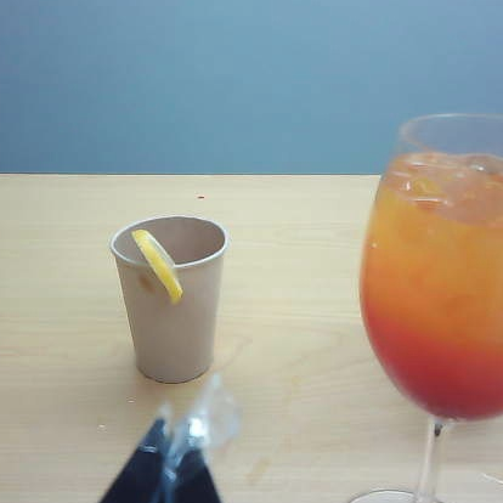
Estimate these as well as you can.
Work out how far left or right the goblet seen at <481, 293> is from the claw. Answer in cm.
8.3 cm right

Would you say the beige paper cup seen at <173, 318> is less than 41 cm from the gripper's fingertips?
yes

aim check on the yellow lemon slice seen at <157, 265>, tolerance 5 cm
no

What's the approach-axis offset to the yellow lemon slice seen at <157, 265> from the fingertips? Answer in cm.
18.7 cm

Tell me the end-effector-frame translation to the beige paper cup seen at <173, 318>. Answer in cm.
2.4 cm left, 13.7 cm down and 20.2 cm forward

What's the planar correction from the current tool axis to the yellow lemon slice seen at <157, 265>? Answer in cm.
2.9 cm left and 8.8 cm down

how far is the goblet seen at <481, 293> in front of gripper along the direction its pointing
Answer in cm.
6.6 cm

